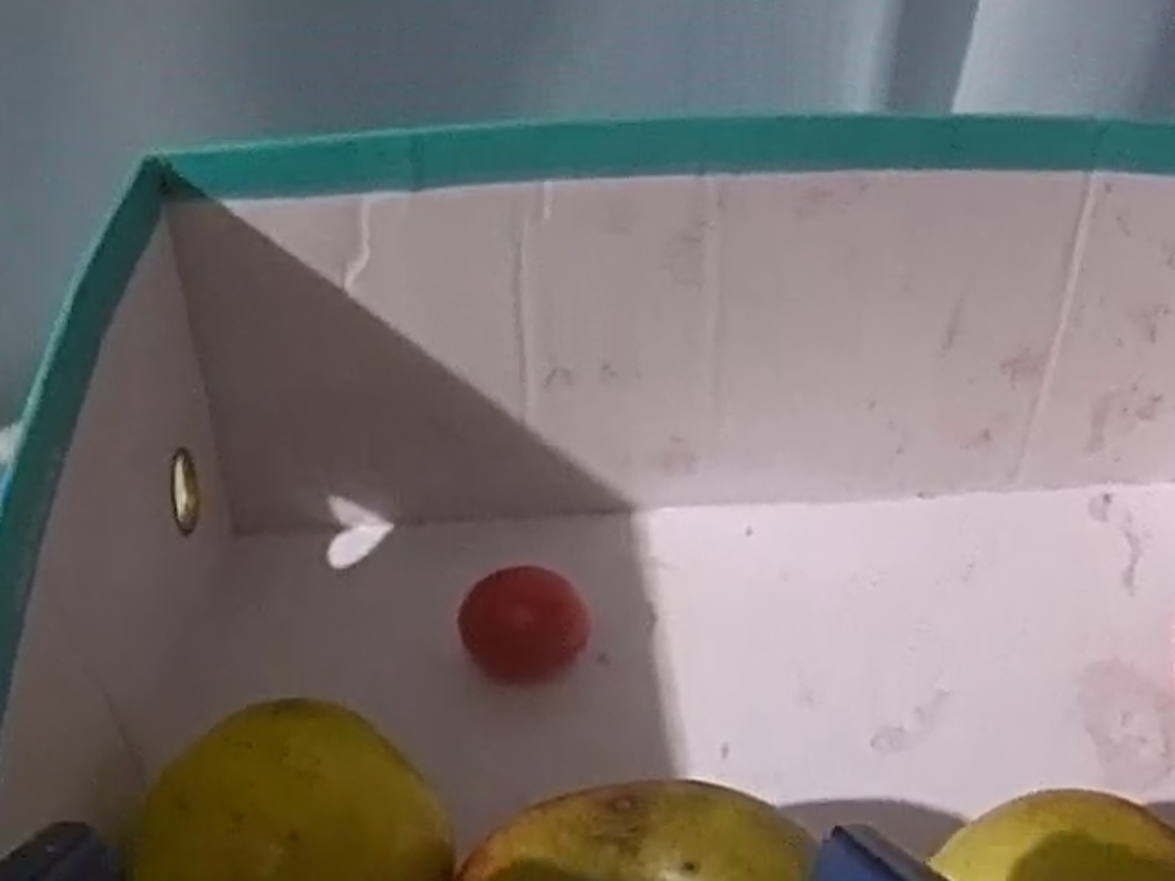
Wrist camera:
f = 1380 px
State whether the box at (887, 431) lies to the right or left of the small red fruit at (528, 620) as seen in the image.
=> right
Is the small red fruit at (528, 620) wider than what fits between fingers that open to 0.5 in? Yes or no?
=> Yes.
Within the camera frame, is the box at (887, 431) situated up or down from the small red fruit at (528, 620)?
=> up
